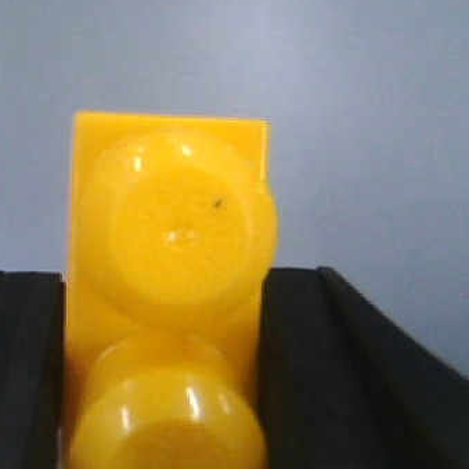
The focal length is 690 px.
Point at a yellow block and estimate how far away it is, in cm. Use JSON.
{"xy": [175, 222], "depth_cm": 9.9}
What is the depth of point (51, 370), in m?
0.10
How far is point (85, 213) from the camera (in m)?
0.11
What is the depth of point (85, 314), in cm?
10.3
